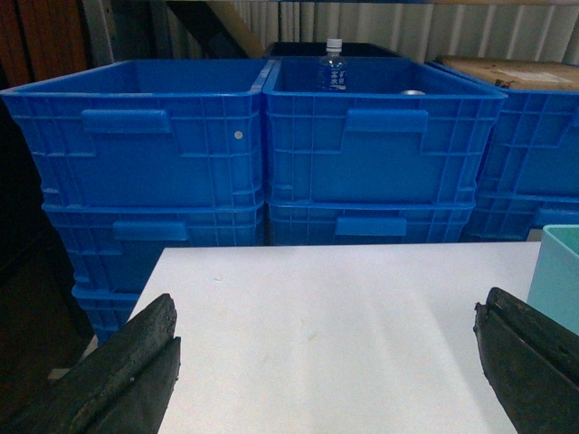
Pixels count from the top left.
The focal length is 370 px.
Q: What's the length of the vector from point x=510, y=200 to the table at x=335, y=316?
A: about 367 millimetres
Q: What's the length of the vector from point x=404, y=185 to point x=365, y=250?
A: about 109 millimetres
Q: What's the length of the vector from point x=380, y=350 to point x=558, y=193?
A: about 423 millimetres
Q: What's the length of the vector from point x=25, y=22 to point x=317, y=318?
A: about 799 millimetres
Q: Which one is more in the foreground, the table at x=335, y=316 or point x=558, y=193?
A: the table at x=335, y=316
